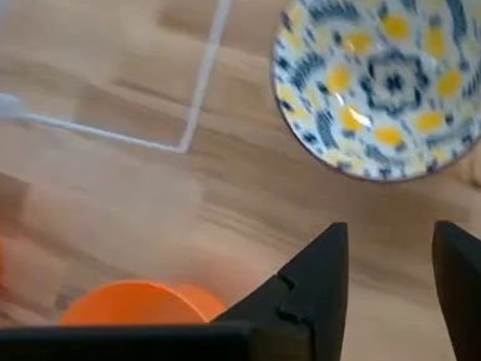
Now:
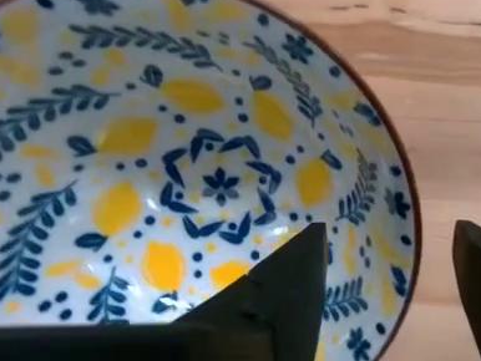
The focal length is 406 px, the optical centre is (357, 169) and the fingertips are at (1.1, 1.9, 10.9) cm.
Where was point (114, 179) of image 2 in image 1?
[342, 64]
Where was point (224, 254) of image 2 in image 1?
[386, 122]
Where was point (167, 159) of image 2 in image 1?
[370, 63]
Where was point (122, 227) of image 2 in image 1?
[338, 91]
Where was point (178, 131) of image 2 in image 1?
[382, 48]
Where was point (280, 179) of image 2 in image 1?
[429, 83]
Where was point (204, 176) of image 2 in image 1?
[387, 76]
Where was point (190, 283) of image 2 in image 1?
[363, 131]
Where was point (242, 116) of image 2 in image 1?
[418, 44]
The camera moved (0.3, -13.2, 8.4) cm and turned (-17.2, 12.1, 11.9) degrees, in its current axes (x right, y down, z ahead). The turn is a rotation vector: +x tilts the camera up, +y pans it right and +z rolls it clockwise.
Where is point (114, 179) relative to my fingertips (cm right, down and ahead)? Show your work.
Same point in image 1: (342, 64)
Lens distortion: small
Corrected for the turn = (342, 64) rotated by (17.2, -12.1, -11.9) degrees = (206, -72)
Disparity in y = -72 - 179 = -251 px
Pixels from centre = -72 - 169 = -241 px
Depth = (focal length · move down - pixels from centre · move ahead) / disparity = (406 · (-13.2) - (-241) · 8.4) / (-251) = (-5359.2 - (-2024.4)) / (-251) = -3334.8 / (-251) = 13.3 cm
Right of the camera = (x - centre x) · depth / focal length = (114 - 357) · 13.3 / 406 = -8.0 cm
Down from the camera = (y - centre y) · depth / focal length = (179 - 169) · 13.3 / 406 = 0.3 cm
From the fingertips = (right, down, depth) - fingertips = (-8.0, 0.3, 13.3) - (1.1, 1.9, 10.9) = (-9.1, -1.6, 2.4) cm
Would the fingertips close on that exact spot? no
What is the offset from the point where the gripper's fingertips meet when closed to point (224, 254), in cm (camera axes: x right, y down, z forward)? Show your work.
Same point in image 1: (386, 122)
Lens distortion: small
Corrected for the turn = (386, 122) rotated by (17.2, -12.1, -11.9) degrees = (274, -7)
Disparity in y = -7 - 254 = -261 px
Pixels from centre = -7 - 169 = -176 px
Depth = (focal length · move down - pixels from centre · move ahead) / disparity = (406 · (-13.2) - (-176) · 8.4) / (-261) = (-5359.2 - (-1478.4)) / (-261) = -3880.8 / (-261) = 14.9 cm
Right of the camera = (x - centre x) · depth / focal length = (224 - 357) · 14.9 / 406 = -4.9 cm
Down from the camera = (y - centre y) · depth / focal length = (254 - 169) · 14.9 / 406 = 3.1 cm
From the fingertips = (right, down, depth) - fingertips = (-4.9, 3.1, 14.9) - (1.1, 1.9, 10.9) = (-6.0, 1.2, 4.0) cm
Would the fingertips close on that exact spot? no
